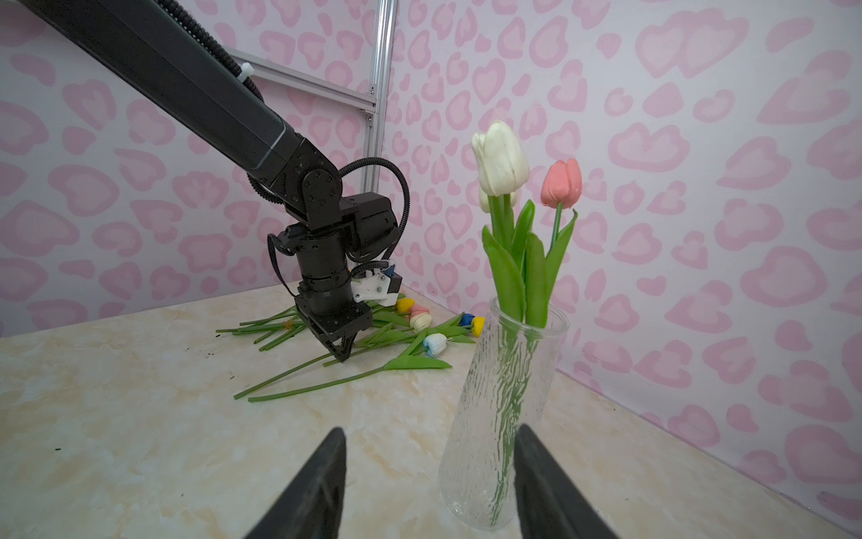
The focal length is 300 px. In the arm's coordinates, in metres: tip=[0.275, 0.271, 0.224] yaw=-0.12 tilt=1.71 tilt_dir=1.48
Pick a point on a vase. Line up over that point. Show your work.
Vase: pixel (507, 386)
Where the gripper would land: below the picture
Offset right in the picture ≈ 0.078 m
Offset up in the picture ≈ 0.130 m
Picture right, in the arm's axes = (cos(yaw), sin(yaw)) = (cos(-0.12), sin(-0.12)) = (0.993, -0.120)
Picture up, in the arm's axes = (-sin(yaw), cos(yaw)) = (0.120, 0.993)
Move = offset right · picture right + offset up · picture up = 0.078 · (0.993, -0.120) + 0.130 · (0.120, 0.993) = (0.093, 0.120) m
Target = tip + move = (0.275, 0.271) + (0.093, 0.120) = (0.368, 0.391) m
Length of the move = √(0.093² + 0.120²) = 0.152 m
Lined up to begin with (within 0.02 m)? 0.152 ≥ 0.02, so no
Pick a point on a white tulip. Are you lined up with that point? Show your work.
White tulip: pixel (501, 160)
Where the gripper would land: below the picture
Offset right in the picture ≈ 0.036 m
Offset up in the picture ≈ 0.133 m
Picture right, in the arm's axes = (cos(yaw), sin(yaw)) = (cos(-0.12), sin(-0.12)) = (0.993, -0.120)
Picture up, in the arm's axes = (-sin(yaw), cos(yaw)) = (0.120, 0.993)
Move = offset right · picture right + offset up · picture up = 0.036 · (0.993, -0.120) + 0.133 · (0.120, 0.993) = (0.052, 0.128) m
Target = tip + move = (0.275, 0.271) + (0.052, 0.128) = (0.327, 0.399) m
Length of the move = √(0.052² + 0.128²) = 0.138 m
Lined up (within 0.02 m)? 0.138 ≥ 0.02, so no
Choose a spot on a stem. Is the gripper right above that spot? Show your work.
Stem: pixel (288, 394)
Where the gripper would land: below the picture
Offset right in the picture ≈ -0.146 m
Offset up in the picture ≈ 0.247 m
Picture right, in the arm's axes = (cos(yaw), sin(yaw)) = (cos(-0.12), sin(-0.12)) = (0.993, -0.120)
Picture up, in the arm's axes = (-sin(yaw), cos(yaw)) = (0.120, 0.993)
Move = offset right · picture right + offset up · picture up = -0.146 · (0.993, -0.120) + 0.247 · (0.120, 0.993) = (-0.115, 0.263) m
Target = tip + move = (0.275, 0.271) + (-0.115, 0.263) = (0.160, 0.534) m
Length of the move = √((-0.115)² + 0.263²) = 0.287 m
Lined up (within 0.02 m)? 0.287 ≥ 0.02, so no
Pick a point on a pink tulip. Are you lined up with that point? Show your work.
Pink tulip: pixel (564, 184)
Where the gripper would land: below the picture
Offset right in the picture ≈ 0.117 m
Offset up in the picture ≈ 0.211 m
Picture right, in the arm's axes = (cos(yaw), sin(yaw)) = (cos(-0.12), sin(-0.12)) = (0.993, -0.120)
Picture up, in the arm's axes = (-sin(yaw), cos(yaw)) = (0.120, 0.993)
Move = offset right · picture right + offset up · picture up = 0.117 · (0.993, -0.120) + 0.211 · (0.120, 0.993) = (0.142, 0.195) m
Target = tip + move = (0.275, 0.271) + (0.142, 0.195) = (0.417, 0.466) m
Length of the move = √(0.142² + 0.195²) = 0.241 m
Lined up (within 0.02 m)? 0.241 ≥ 0.02, so no
